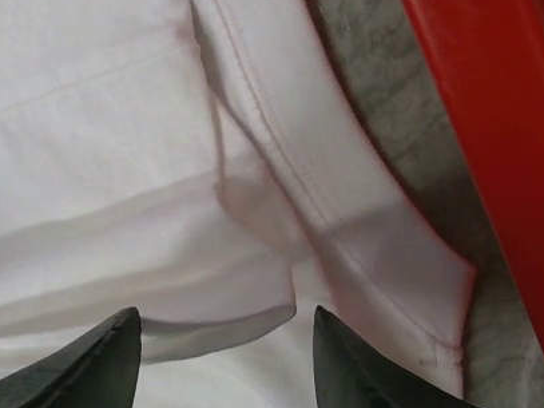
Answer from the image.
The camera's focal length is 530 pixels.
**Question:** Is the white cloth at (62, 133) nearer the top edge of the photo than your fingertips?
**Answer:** Yes

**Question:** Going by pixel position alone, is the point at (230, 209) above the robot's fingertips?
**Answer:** Yes

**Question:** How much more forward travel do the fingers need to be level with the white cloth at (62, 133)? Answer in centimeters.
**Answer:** 7.5cm

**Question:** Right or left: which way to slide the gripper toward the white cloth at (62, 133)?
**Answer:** Left

